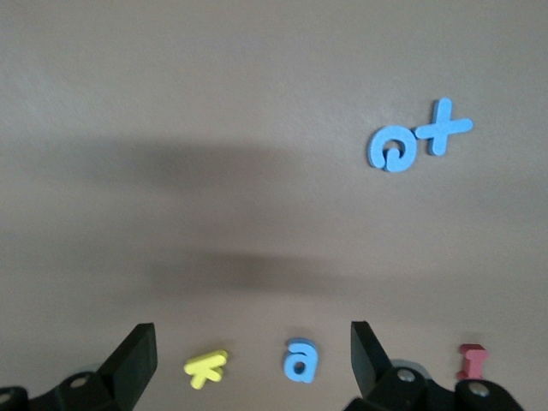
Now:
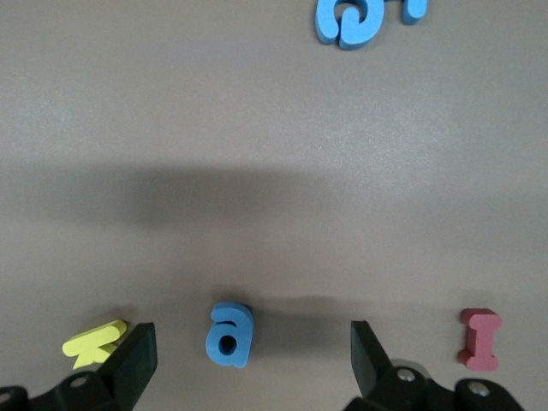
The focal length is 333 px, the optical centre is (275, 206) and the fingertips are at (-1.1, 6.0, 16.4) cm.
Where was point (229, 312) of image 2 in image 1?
[301, 346]
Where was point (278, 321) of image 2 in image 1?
[334, 351]
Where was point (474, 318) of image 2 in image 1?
[469, 352]
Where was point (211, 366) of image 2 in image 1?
[287, 381]
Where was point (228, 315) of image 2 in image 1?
[300, 348]
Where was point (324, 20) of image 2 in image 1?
[375, 155]
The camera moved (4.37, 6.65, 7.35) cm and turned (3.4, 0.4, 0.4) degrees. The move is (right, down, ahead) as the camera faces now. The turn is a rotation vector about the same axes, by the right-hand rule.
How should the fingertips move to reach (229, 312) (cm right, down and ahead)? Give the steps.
Same point in image 1: (301, 346)
Lens distortion: small
Corrected for the turn = (301, 346) rotated by (-3.4, -0.4, -0.4) degrees = (300, 370)
Parallax in x = 300 - 229 = 71 px
Pixels from centre = 300 - 275 = 25 px
Depth = (focal length * move right - pixels from centre * move ahead) / parallax = (333 * 4.37 - 25 * 7.35) / 71 = (1455.21 - 183.75) / 71 = 1271.46 / 71 = 17.9 cm
Right of the camera = (x - centre x) * depth / focal length = (229 - 275) * 17.9 / 333 = -2.5 cm
Down from the camera = (y - centre y) * depth / focal length = (312 - 206) * 17.9 / 333 = 5.7 cm
Offset = (right, down, depth) - fingertips = (-2.5, 5.7, 17.9) - (-1.1, 6.0, 16.4) = (-1.4, -0.3, 1.5) cm
Between the fingers? no
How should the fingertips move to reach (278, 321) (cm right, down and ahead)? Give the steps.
Same point in image 1: (334, 351)
Lens distortion: small
Corrected for the turn = (334, 351) rotated by (-3.4, -0.4, -0.4) degrees = (334, 375)
Parallax in x = 334 - 278 = 56 px
Pixels from centre = 334 - 275 = 59 px
Depth = (focal length * move right - pixels from centre * move ahead) / parallax = (333 * 4.37 - 59 * 7.35) / 56 = (1455.21 - 433.65) / 56 = 1021.56 / 56 = 18.2 cm
Right of the camera = (x - centre x) * depth / focal length = (278 - 275) * 18.2 / 333 = 0.2 cm
Down from the camera = (y - centre y) * depth / focal length = (321 - 206) * 18.2 / 333 = 6.3 cm
Offset = (right, down, depth) - fingertips = (0.2, 6.3, 18.2) - (-1.1, 6.0, 16.4) = (1.3, 0.3, 1.8) cm
Between the fingers? no
